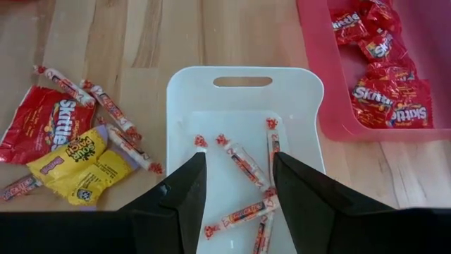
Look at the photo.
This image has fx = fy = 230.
> In a right-to-left scan of the image, is the yellow packet @ (75, 154) met before or after the midpoint?
(A) before
(B) after
B
> From the middle of the image, which direction, left or right, should a sideways sweep go so that it reaches the border having never met the yellow packet @ (75, 154)?
(A) left
(B) right
B
